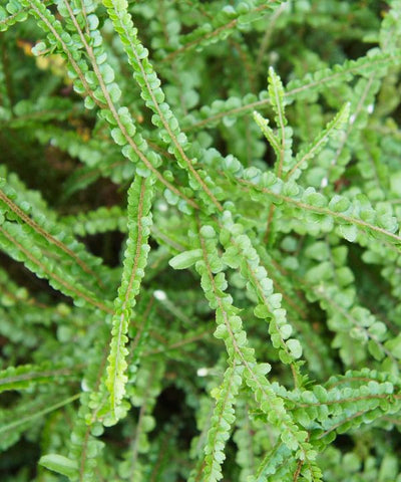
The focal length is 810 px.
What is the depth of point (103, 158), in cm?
63.9
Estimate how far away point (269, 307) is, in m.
0.479
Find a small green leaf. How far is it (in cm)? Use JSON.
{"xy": [59, 464], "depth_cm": 51.3}
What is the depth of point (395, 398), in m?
0.512
